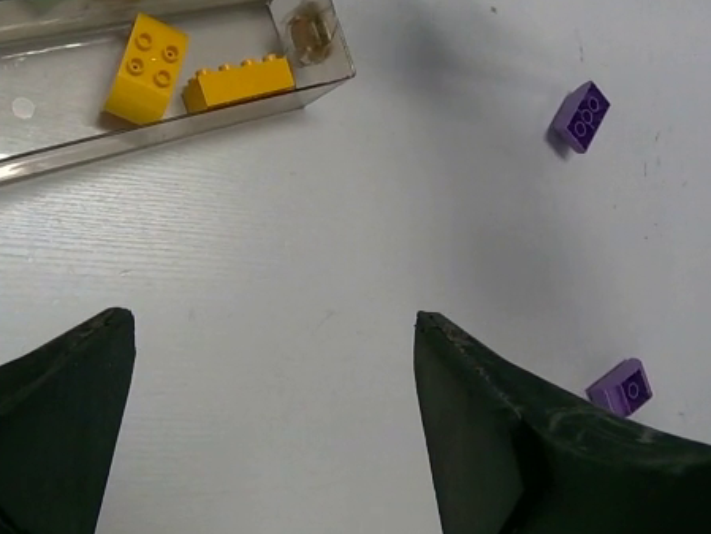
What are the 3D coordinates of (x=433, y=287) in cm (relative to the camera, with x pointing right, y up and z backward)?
(5.8, -1.6, -48.7)

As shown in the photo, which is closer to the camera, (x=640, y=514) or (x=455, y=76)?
(x=640, y=514)

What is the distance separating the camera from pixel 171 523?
14.43 inches

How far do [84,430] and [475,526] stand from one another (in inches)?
2.80

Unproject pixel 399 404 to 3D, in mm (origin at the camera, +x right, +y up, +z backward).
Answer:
(31, -100, -461)

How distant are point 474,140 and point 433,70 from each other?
66 mm

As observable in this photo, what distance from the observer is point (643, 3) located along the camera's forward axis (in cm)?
66.8

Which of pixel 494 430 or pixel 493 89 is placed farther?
pixel 493 89

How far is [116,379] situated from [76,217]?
0.819 feet

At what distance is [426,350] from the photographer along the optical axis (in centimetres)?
13.6

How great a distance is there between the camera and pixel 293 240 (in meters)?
0.426

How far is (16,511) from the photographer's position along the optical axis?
3.33 inches

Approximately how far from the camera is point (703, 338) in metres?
0.668

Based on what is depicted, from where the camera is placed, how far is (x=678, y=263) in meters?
0.657

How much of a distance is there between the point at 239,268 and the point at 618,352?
0.377 metres

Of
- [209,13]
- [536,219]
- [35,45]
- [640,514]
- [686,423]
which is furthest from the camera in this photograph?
[686,423]

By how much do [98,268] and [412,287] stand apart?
22.9 centimetres

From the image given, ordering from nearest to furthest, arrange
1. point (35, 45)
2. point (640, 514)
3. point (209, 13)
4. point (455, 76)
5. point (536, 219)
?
point (640, 514) < point (35, 45) < point (209, 13) < point (455, 76) < point (536, 219)

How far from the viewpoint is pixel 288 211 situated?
0.426 m

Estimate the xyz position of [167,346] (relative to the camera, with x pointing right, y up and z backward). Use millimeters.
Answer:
(-116, -49, -374)

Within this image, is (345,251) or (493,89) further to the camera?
(493,89)

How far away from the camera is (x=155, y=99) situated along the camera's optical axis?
0.342m

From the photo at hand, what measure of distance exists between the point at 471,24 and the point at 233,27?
0.220 meters
